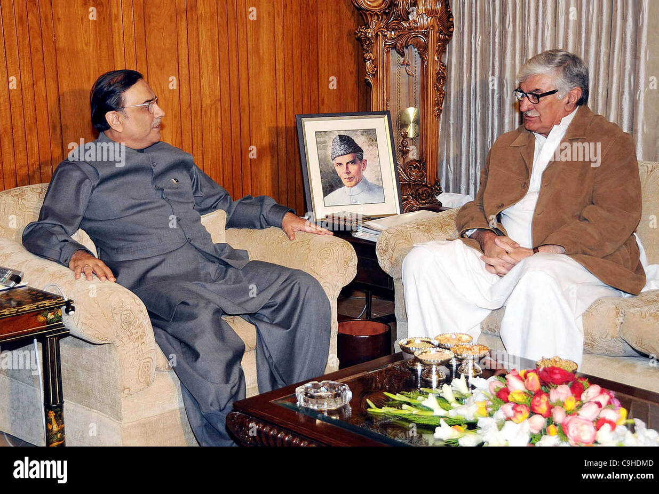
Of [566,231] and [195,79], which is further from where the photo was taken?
[195,79]

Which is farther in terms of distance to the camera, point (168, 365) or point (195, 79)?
point (195, 79)

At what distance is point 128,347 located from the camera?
216cm

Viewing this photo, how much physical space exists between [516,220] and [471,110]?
52.3 inches

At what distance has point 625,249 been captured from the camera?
8.83 ft

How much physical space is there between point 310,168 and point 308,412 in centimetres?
195

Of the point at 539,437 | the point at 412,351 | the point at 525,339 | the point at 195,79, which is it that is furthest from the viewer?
the point at 195,79

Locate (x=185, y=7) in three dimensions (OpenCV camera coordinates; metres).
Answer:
(-0.68, -1.13, 3.39)

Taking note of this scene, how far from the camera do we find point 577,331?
2443 millimetres

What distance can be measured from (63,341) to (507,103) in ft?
8.59

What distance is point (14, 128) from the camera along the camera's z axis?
293 centimetres

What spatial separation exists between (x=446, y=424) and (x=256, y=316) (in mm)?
1185

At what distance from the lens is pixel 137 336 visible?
2169 mm

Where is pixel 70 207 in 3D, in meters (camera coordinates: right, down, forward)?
(-0.90, -0.14, 2.51)

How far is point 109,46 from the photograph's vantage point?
3142 mm

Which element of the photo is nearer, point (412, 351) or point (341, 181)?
point (412, 351)

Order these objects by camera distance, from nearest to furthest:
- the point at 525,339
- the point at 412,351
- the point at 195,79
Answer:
the point at 412,351, the point at 525,339, the point at 195,79

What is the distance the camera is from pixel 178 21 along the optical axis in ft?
11.1

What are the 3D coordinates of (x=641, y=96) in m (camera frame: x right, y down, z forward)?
(1.44, -0.70, 3.31)

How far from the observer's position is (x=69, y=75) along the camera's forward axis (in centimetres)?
305

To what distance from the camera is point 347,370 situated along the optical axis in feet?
6.66

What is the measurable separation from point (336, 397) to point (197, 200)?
4.47ft
